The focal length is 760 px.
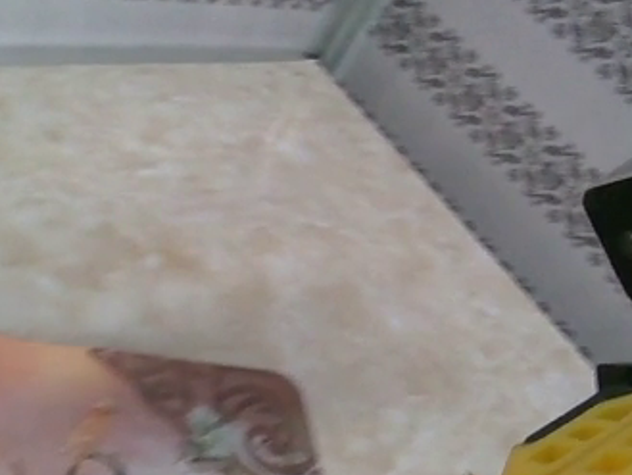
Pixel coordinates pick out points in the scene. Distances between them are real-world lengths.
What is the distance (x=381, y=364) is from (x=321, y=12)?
47.1 centimetres

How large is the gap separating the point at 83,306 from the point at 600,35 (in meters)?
0.532

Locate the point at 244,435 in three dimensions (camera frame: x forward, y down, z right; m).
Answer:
(0.349, 0.093, -0.033)

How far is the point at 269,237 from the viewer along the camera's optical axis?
1.982 feet

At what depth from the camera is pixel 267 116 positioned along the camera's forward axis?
0.731 metres

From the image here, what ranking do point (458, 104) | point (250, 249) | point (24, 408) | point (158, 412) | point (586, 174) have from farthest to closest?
1. point (458, 104)
2. point (586, 174)
3. point (250, 249)
4. point (158, 412)
5. point (24, 408)

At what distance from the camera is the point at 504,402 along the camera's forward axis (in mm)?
600

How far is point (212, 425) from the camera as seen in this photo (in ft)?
1.126

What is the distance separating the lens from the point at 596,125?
28.97 inches

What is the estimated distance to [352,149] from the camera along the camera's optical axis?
766mm

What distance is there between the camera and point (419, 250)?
69.5 cm

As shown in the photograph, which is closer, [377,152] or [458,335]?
[458,335]

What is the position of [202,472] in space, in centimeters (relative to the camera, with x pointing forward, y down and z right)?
(32.4, 10.3, -5.0)

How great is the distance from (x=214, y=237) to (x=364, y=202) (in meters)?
0.184

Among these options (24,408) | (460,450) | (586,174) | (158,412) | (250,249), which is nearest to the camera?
(24,408)

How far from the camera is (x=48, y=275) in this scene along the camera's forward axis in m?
0.468

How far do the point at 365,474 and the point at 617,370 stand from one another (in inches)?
10.57

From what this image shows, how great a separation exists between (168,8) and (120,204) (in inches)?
10.41

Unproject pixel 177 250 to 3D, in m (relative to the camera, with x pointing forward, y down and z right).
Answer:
(0.541, 0.010, -0.100)

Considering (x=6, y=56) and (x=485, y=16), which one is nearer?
(x=6, y=56)

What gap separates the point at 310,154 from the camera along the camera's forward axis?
28.33 inches

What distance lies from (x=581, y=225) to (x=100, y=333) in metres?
0.499

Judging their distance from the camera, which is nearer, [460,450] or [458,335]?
[460,450]
